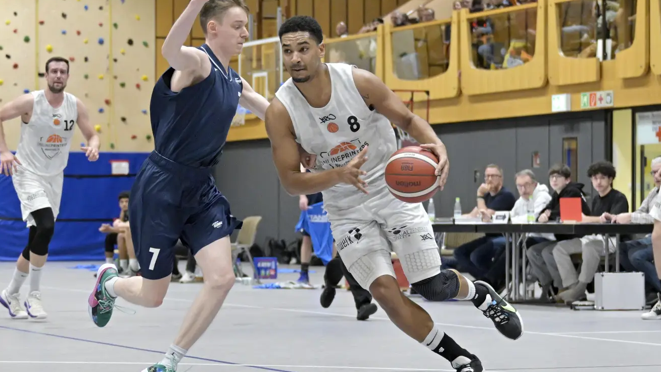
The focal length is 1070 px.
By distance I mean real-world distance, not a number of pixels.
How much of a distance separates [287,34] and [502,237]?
7434mm

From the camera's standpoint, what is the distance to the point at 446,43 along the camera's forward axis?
18.1m

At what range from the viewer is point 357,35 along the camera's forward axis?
64.0 ft

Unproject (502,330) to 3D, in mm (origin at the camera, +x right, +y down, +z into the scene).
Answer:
(855, 719, 5377)

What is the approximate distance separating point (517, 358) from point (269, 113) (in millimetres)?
2358

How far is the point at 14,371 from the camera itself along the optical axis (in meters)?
5.68

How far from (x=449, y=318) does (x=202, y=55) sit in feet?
16.0

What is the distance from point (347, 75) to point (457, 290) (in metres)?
1.18

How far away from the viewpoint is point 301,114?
514 centimetres

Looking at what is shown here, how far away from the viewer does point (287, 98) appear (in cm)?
516

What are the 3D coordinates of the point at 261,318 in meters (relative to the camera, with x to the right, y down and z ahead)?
(-0.61, 1.16, 9.42)

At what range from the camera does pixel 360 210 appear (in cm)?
525

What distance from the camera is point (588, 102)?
16.1 metres

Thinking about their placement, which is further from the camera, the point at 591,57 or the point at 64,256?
the point at 64,256

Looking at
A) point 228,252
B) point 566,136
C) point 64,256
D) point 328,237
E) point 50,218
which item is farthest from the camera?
point 64,256

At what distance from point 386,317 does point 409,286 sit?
256cm

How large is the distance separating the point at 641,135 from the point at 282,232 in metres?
8.95

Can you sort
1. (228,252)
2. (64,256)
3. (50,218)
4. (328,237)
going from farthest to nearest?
(64,256)
(328,237)
(50,218)
(228,252)

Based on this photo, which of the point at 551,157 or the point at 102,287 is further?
the point at 551,157

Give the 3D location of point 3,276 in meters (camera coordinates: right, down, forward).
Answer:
(-5.12, 1.42, 16.67)

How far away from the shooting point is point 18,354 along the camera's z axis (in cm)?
648

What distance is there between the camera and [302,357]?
6.52m
